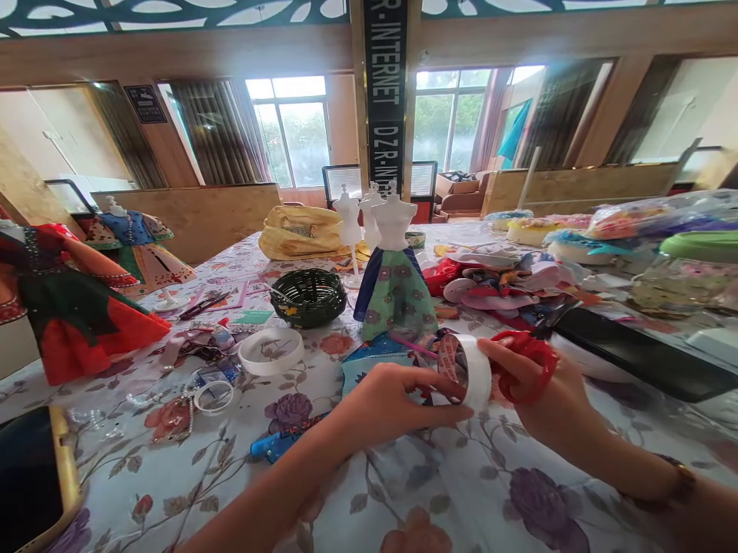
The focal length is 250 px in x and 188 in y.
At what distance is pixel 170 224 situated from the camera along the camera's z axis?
9.069 ft

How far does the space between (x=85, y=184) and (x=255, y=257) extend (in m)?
3.14

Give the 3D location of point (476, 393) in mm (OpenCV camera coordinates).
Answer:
(85, 124, 196)

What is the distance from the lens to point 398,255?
31.7 cm

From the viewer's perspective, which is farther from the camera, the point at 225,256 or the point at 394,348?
the point at 225,256

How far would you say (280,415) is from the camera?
0.24 meters

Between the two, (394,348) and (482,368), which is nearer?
(482,368)

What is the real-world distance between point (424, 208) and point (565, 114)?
4.977 feet

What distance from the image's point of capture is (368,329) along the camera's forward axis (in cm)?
33.6

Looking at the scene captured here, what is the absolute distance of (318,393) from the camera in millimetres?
270

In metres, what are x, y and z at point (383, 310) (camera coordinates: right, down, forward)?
(0.020, 0.061, 0.330)

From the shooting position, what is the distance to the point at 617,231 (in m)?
0.55

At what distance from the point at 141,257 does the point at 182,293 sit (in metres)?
0.16

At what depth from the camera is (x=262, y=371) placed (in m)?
0.30

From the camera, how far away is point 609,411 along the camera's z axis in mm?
244

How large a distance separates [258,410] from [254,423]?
0.052 ft

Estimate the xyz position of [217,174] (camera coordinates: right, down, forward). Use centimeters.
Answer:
(-148.0, -132.4, 236.1)

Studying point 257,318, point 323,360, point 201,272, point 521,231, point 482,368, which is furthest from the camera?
point 521,231

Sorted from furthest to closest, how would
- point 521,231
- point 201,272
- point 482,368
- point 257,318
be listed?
point 521,231
point 201,272
point 257,318
point 482,368

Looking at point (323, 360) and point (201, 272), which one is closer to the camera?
point (323, 360)

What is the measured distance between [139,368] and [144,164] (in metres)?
3.02

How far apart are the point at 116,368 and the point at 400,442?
1.271 feet

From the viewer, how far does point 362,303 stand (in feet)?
1.21
